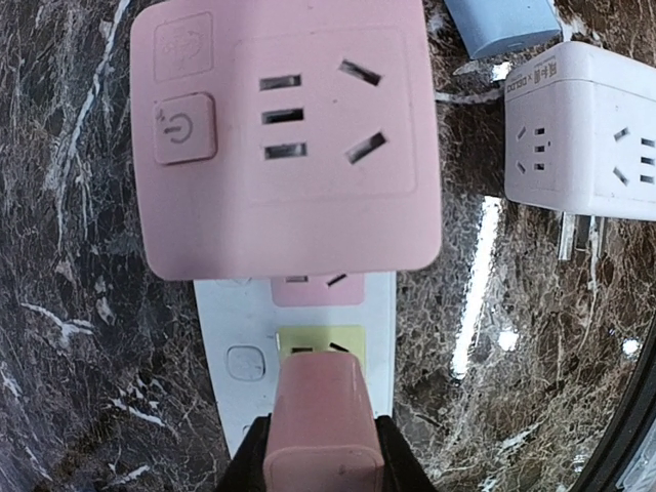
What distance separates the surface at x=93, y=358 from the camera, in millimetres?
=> About 180 mm.
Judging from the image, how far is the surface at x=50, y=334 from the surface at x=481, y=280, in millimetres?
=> 258 mm
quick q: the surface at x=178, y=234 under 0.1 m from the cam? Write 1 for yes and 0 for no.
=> 1
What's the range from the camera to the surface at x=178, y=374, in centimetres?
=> Roughly 17.5 cm.
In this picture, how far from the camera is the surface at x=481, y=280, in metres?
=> Roughly 0.151 m.
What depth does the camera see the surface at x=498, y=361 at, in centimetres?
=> 15.9 cm, roughly.
